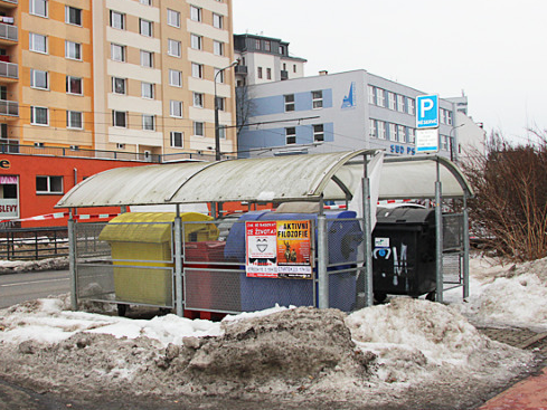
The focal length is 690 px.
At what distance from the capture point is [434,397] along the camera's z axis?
5.89 metres

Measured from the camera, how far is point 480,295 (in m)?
10.8

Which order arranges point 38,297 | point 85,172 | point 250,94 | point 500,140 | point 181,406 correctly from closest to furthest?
point 181,406, point 38,297, point 500,140, point 85,172, point 250,94

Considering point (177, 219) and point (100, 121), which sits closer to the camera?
point (177, 219)

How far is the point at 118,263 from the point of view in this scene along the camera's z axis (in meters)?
9.47

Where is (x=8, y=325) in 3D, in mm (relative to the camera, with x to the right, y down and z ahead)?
(-3340, 1521, 8496)

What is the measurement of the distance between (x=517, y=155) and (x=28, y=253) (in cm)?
1649

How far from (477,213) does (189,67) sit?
41.5m

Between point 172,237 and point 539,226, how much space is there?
905 cm

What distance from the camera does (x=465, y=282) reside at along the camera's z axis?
36.2 ft

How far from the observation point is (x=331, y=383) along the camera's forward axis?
20.0ft

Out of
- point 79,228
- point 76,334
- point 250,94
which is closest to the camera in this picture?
point 76,334

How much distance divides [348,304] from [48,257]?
16.2 meters

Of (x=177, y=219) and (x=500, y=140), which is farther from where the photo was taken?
(x=500, y=140)

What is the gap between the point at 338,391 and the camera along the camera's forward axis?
19.5 feet

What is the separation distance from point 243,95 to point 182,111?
53.8 ft

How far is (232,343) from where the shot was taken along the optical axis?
6.47 m

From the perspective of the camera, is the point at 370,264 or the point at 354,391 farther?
the point at 370,264

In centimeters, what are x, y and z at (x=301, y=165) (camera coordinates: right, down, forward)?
(33, -47, 823)

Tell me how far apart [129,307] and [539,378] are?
19.8 ft

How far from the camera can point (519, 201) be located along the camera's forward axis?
15393 mm

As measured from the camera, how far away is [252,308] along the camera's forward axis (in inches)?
319

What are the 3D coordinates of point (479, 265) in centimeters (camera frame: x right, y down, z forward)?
(477, 141, 1613)
